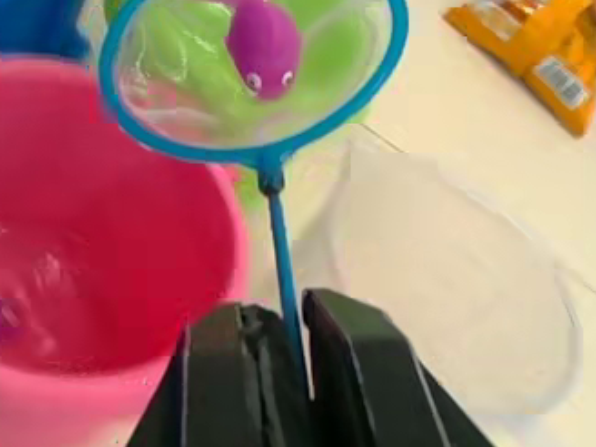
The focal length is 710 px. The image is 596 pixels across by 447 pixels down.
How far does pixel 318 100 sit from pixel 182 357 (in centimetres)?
11.1

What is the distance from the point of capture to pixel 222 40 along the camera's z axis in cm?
17.9

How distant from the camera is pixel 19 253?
253mm

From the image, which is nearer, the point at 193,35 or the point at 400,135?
the point at 193,35

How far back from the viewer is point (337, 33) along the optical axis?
177mm

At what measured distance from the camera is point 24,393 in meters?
0.161

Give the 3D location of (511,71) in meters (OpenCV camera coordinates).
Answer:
(0.161, -0.115, 0.566)

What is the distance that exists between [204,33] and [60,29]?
0.467 ft

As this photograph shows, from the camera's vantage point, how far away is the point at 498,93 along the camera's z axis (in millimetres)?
544

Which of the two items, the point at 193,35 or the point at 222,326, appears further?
the point at 193,35

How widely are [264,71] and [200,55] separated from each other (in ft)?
0.057

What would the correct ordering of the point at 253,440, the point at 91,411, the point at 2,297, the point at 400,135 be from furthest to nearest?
the point at 400,135, the point at 2,297, the point at 91,411, the point at 253,440

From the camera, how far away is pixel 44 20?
275 mm

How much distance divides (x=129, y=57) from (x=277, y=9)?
3.8cm

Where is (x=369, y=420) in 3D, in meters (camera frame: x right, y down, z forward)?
(0.006, 0.018, 0.064)

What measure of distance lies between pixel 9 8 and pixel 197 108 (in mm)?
108

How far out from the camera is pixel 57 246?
261 millimetres

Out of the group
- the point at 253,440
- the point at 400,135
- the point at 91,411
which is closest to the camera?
the point at 253,440

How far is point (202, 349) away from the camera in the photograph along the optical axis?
74 mm

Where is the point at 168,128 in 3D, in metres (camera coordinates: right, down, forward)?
(-0.032, -0.023, 0.175)

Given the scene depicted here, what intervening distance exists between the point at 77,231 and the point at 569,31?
0.418m

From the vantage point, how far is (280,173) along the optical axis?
17.4 centimetres
